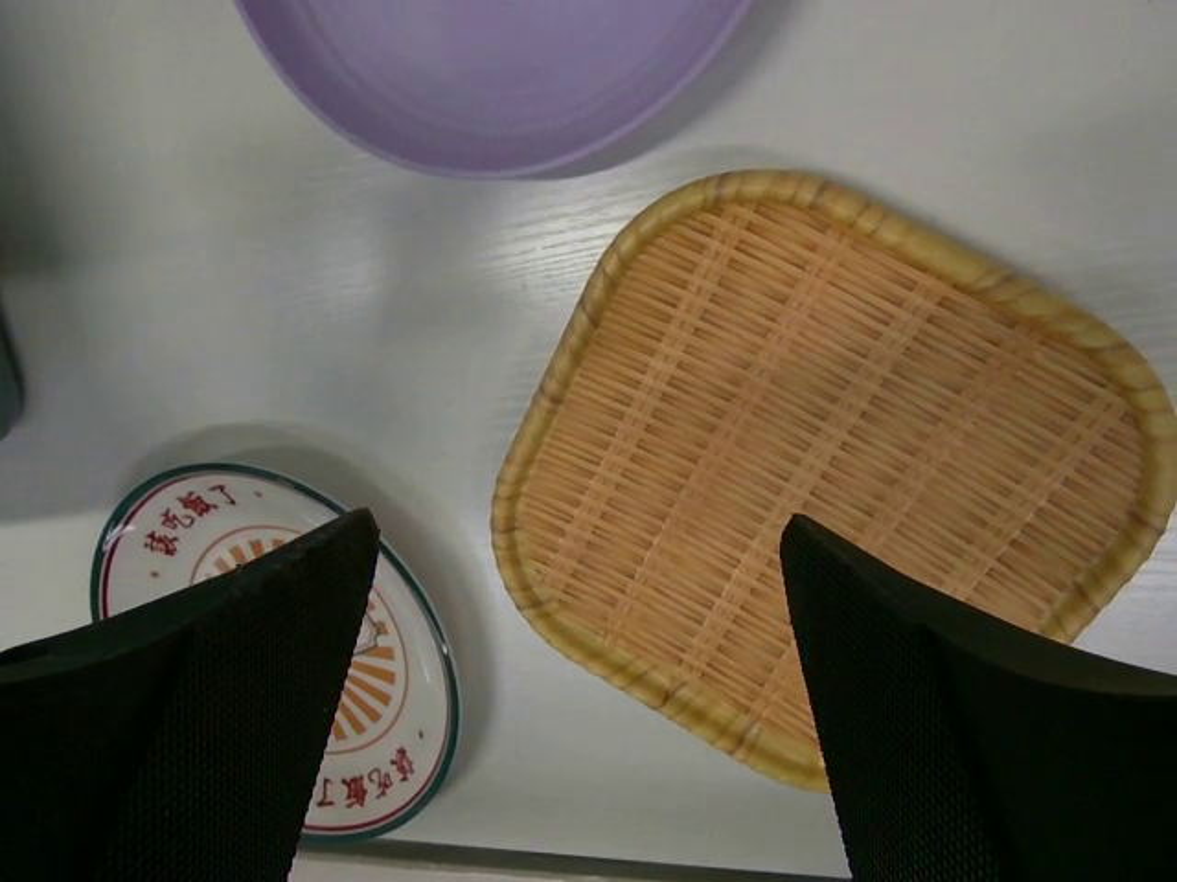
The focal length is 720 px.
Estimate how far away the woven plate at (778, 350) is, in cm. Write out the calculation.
Actual size ≈ 19.6 cm
Edges: (563, 337), (1079, 631)
Size in pixels = √((1079 - 563)² + (631 - 337)²) = 594 px
Depth = focal length · actual size / size in pixels = 720 · 19.6 / 594 = 23.8 cm
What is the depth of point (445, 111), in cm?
25.9
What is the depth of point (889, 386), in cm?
24.0
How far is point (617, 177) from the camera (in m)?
0.255
